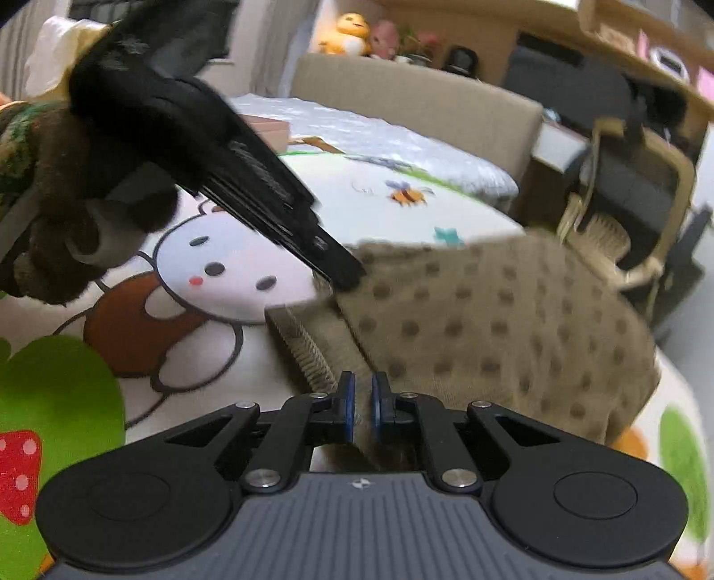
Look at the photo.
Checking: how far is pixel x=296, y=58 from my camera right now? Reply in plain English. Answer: That's 196.8 centimeters.
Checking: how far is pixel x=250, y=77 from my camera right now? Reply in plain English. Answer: That's 205.8 centimeters.
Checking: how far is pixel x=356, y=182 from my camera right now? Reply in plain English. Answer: That's 45.1 centimeters.
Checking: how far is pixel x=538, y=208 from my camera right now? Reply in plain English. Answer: That's 128.4 centimeters.
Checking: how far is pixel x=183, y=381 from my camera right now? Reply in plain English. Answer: That's 15.9 centimeters.
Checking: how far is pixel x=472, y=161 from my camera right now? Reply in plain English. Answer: That's 100.0 centimeters.
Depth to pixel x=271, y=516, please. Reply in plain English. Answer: Its depth is about 4.5 centimeters.
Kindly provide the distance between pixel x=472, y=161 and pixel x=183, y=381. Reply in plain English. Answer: Somewhere around 108.9 centimeters.
